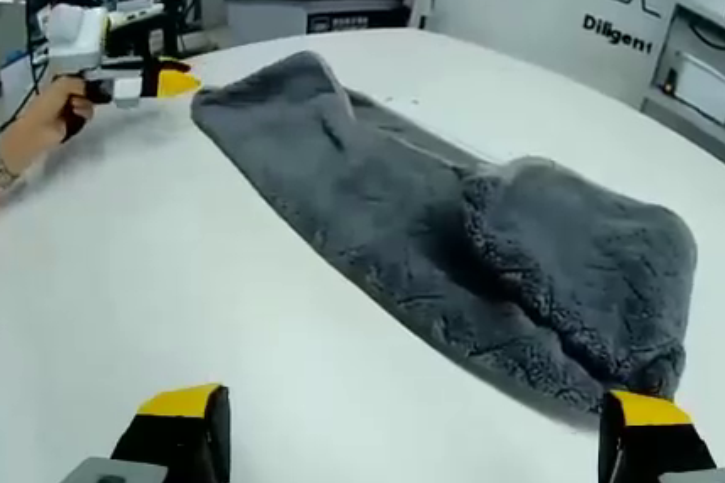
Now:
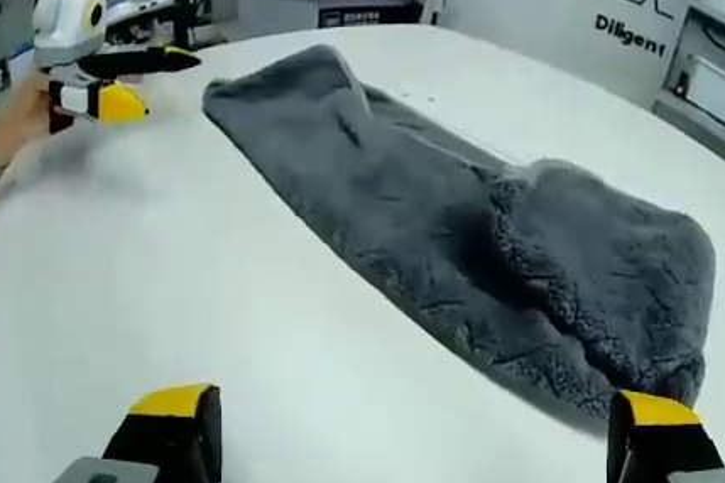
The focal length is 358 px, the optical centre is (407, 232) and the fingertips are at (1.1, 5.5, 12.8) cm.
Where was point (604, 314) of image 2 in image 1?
[579, 306]
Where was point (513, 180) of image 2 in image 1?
[486, 177]
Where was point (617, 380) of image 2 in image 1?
[595, 371]
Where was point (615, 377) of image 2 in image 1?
[593, 368]
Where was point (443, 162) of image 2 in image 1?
[424, 163]
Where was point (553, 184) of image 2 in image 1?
[536, 182]
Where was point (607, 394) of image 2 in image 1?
[585, 385]
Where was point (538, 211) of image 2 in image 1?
[515, 208]
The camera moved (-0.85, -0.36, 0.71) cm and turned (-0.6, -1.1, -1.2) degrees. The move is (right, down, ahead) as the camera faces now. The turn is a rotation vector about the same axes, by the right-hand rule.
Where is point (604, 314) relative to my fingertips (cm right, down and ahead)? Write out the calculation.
Same point in image 1: (579, 306)
Lens distortion: too large to triangulate
Depth: about 16.0 cm
Right of the camera: about 10.1 cm
Down from the camera: about 4.2 cm
Offset = (right, down, depth) - fingertips = (10.1, 4.2, 16.0) - (1.1, 5.5, 12.8) = (9.0, -1.3, 3.2) cm
Is that point where the fingertips would close? no
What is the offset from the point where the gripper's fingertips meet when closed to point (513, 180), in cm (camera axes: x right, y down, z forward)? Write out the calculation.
Same point in image 1: (486, 177)
Lens distortion: too large to triangulate
Depth: about 18.3 cm
Right of the camera: about 5.6 cm
Down from the camera: about -2.8 cm
Offset = (right, down, depth) - fingertips = (5.6, -2.8, 18.3) - (1.1, 5.5, 12.8) = (4.5, -8.3, 5.5) cm
Is that point where the fingertips would close? no
